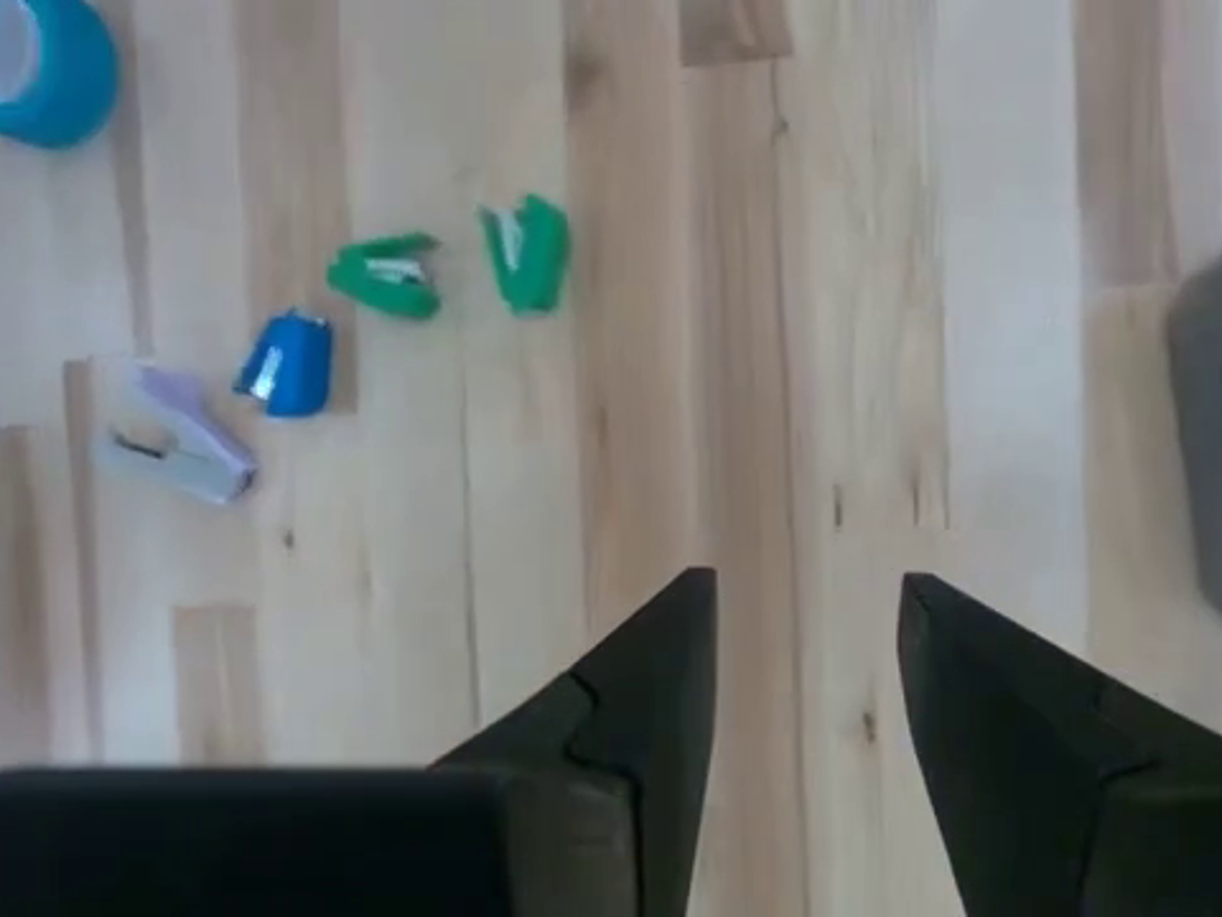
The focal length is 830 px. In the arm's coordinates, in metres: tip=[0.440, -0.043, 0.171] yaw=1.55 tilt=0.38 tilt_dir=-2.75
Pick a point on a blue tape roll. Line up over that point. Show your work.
Blue tape roll: pixel (21, 52)
Going straight down, the gripper lands at: (847, 512)
Error right in the image ≈ -0.308 m
Error up in the image ≈ 0.170 m
Image right, in the arm's axes = (cos(yaw), sin(yaw)) = (cos(1.55), sin(1.55)) = (0.021, 1.000)
Image up, in the arm's axes = (-sin(yaw), cos(yaw)) = (-1.000, 0.021)
Move = error right × image right + error up × image up = -0.308 × (0.021, 1.000) + 0.170 × (-1.000, 0.021) = (-0.176, -0.304) m
New position = tip + move = (0.440, -0.043) + (-0.176, -0.304) = (0.264, -0.347) m
Distance to move = √((-0.176)² + (-0.304)²) = 0.351 m
Already lined up (within 0.02 m)? 0.351 ≥ 0.02, so no
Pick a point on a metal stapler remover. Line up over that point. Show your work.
Metal stapler remover: pixel (202, 462)
Going straight down, the gripper lands at: (847, 512)
Error right in the image ≈ -0.245 m
Error up in the image ≈ 0.016 m
Image right, in the arm's axes = (cos(yaw), sin(yaw)) = (cos(1.55), sin(1.55)) = (0.021, 1.000)
Image up, in the arm's axes = (-sin(yaw), cos(yaw)) = (-1.000, 0.021)
Move = error right × image right + error up × image up = -0.245 × (0.021, 1.000) + 0.016 × (-1.000, 0.021) = (-0.021, -0.245) m
New position = tip + move = (0.440, -0.043) + (-0.021, -0.245) = (0.419, -0.288) m
Distance to move = √((-0.021)² + (-0.245)²) = 0.246 m
Already lined up (within 0.02 m)? 0.246 ≥ 0.02, so no
